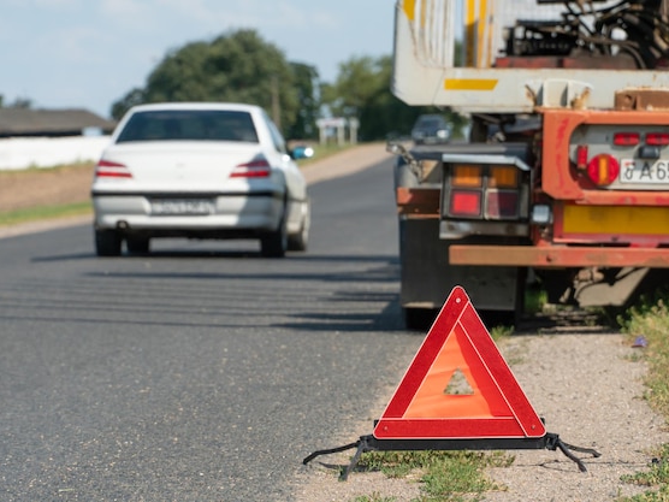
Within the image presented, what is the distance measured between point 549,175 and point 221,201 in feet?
24.3

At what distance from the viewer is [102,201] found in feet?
51.4

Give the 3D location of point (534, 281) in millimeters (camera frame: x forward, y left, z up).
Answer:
(10304, -1329, -200)

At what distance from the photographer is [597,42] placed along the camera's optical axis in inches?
394

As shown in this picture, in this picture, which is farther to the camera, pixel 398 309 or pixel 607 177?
pixel 398 309

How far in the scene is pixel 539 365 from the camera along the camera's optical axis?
26.8 feet

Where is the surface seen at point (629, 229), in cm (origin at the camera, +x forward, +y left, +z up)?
(875, -166, 12)

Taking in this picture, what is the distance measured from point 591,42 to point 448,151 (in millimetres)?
1636

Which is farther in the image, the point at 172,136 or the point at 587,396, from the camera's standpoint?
the point at 172,136

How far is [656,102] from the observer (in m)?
8.76

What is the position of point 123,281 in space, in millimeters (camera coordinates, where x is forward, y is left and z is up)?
(13572, 1844, -263)

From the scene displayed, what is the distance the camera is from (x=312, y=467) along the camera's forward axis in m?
5.68

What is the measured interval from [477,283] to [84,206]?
96.6 ft

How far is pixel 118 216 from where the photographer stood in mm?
15642

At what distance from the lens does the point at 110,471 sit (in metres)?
5.66

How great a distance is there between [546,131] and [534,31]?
2036 millimetres

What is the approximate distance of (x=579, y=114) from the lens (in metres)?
8.51

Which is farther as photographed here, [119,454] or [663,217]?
[663,217]

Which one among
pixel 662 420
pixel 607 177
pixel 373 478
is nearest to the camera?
pixel 373 478

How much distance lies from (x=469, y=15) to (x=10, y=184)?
4997 centimetres

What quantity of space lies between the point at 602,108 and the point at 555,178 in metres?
0.73

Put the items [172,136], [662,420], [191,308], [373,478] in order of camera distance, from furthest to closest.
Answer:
[172,136] > [191,308] > [662,420] > [373,478]

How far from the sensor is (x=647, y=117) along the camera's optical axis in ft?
28.0
